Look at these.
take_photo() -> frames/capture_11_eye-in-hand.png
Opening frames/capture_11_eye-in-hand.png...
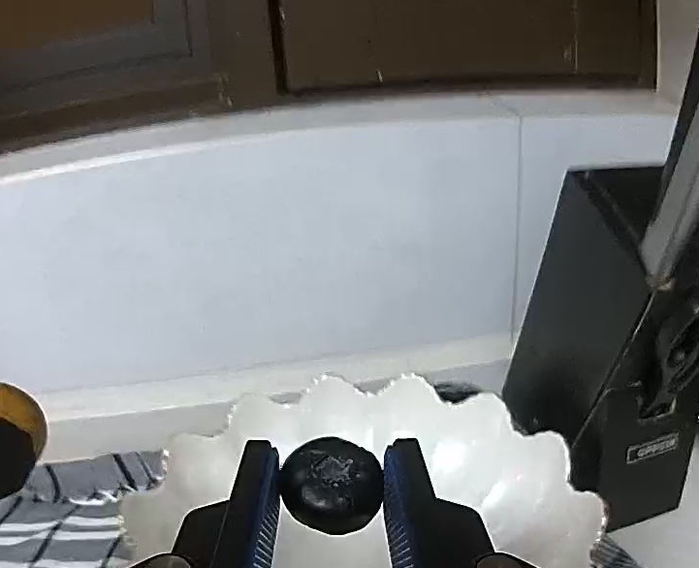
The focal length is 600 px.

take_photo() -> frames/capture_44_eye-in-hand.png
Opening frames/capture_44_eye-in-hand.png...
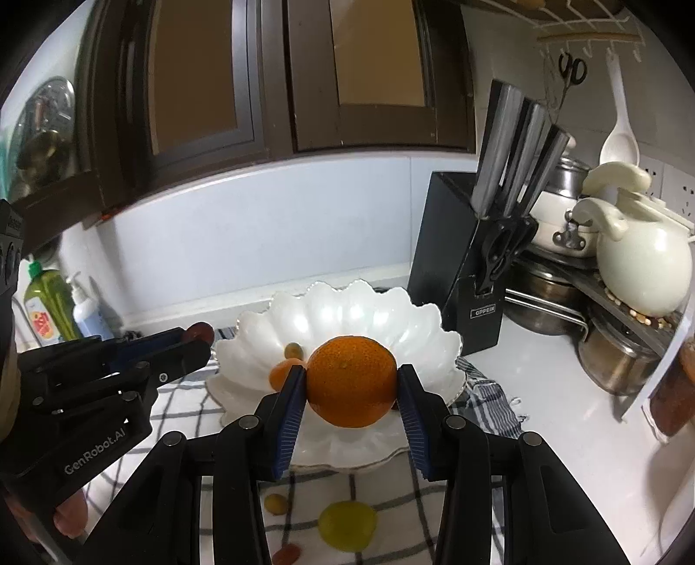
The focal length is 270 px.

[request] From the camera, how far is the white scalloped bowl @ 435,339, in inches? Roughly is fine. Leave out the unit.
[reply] 12
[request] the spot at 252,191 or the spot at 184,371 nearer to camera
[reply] spot at 184,371
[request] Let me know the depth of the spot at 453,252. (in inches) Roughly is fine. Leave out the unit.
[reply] 11
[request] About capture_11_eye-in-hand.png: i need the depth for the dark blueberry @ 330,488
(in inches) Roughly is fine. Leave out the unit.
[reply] 5
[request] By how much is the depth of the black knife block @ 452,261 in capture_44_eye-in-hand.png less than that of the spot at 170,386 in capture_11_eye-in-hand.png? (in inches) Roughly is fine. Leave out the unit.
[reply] 7
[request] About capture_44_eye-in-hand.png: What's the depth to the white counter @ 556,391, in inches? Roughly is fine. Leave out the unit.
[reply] 10
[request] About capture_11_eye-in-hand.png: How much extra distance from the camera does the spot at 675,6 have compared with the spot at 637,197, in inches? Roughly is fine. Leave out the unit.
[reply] 5
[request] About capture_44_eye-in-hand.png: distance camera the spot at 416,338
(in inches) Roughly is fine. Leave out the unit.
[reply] 13
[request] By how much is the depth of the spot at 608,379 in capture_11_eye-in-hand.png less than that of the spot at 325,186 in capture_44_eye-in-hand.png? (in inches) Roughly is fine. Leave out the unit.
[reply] 2
